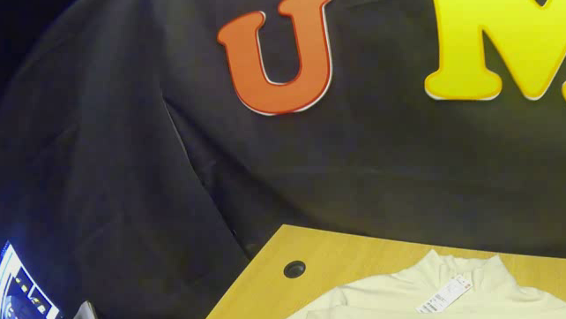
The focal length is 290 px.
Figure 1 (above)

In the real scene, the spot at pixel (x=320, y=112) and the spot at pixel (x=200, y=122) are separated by 42 cm, point to point.
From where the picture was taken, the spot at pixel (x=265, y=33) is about 59 cm away.
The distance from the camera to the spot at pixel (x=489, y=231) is 42 cm.
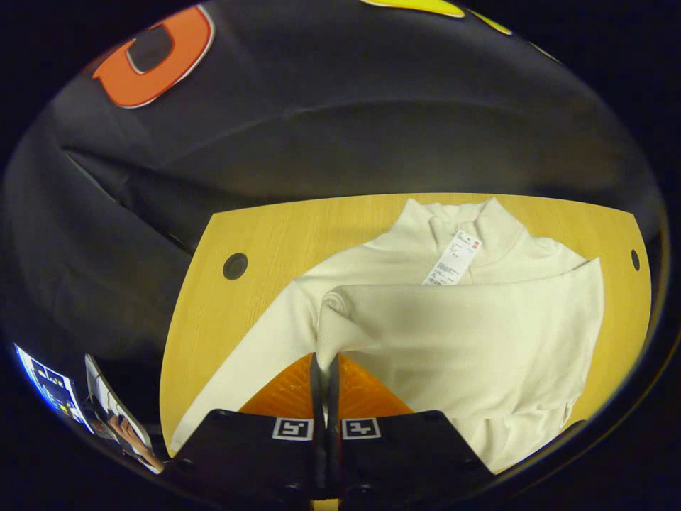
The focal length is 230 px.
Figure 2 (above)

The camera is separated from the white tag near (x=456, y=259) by 27 cm.
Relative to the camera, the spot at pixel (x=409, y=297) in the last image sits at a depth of 22 cm.
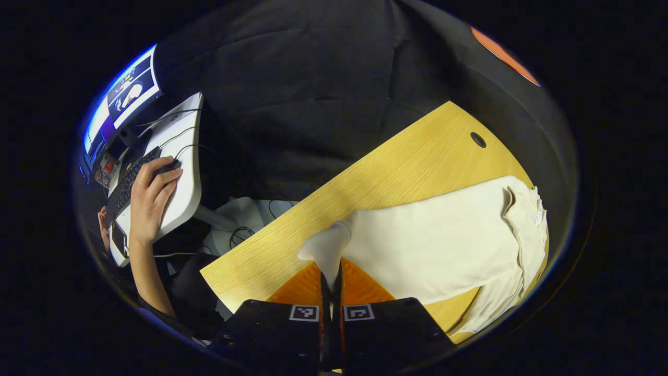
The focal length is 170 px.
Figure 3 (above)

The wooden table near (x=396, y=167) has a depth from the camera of 23 cm.
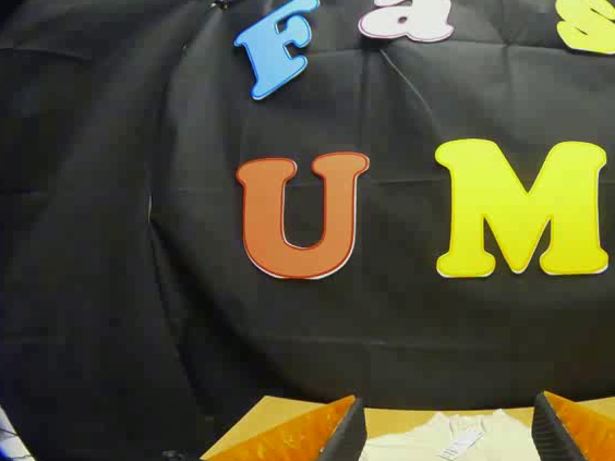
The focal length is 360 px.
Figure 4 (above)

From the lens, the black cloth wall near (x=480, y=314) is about 57 cm away.
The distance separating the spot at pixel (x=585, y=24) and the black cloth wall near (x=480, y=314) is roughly 82 cm.
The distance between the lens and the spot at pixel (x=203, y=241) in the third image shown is 83 cm.
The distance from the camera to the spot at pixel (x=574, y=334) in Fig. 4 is 49 cm.
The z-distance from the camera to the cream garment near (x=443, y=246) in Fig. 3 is 17 cm.
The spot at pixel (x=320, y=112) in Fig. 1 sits 57 cm from the camera.
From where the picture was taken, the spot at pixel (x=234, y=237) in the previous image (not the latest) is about 87 cm away.
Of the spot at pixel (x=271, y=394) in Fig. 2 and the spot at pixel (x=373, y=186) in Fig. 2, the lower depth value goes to the spot at pixel (x=271, y=394) in Fig. 2.
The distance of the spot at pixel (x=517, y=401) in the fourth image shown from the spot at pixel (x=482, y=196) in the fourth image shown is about 49 cm.
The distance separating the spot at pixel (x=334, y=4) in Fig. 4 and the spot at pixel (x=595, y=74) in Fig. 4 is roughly 71 cm.
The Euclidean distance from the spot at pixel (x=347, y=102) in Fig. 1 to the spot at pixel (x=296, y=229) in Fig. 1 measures 43 cm.
